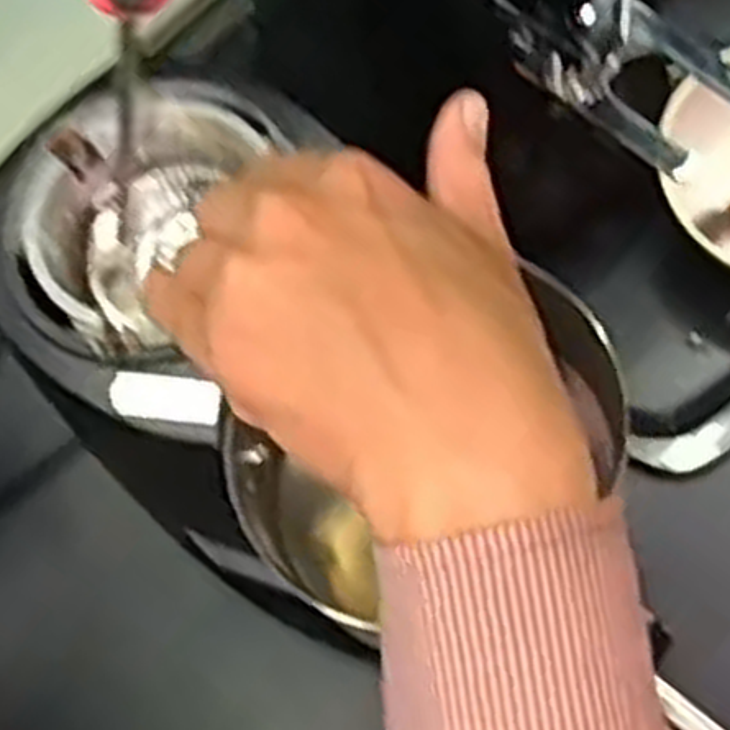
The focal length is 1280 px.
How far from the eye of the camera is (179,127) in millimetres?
449

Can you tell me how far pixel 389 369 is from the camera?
332 mm

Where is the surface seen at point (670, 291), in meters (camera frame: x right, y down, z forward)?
(0.173, -0.042, 0.715)

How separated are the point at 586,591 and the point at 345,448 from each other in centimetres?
7.0

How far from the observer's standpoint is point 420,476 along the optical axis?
0.324 m

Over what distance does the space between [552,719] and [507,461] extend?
0.204ft

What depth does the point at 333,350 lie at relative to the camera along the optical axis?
338 mm

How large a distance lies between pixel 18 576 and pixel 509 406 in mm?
427

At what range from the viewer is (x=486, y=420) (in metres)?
0.326

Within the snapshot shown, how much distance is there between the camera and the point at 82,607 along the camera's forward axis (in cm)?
68.8

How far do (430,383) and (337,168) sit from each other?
7.3cm

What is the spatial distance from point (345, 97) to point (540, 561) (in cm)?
41.0

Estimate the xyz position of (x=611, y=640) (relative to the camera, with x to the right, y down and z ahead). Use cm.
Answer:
(6.1, 6.8, 31.9)

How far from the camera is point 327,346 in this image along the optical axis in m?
0.338

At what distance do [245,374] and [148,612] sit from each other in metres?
0.376

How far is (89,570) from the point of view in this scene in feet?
2.285

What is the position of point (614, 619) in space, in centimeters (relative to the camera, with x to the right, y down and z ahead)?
(6.2, 6.3, 32.2)

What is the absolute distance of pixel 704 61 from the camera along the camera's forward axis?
0.586 meters

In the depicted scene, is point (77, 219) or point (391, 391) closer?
point (391, 391)
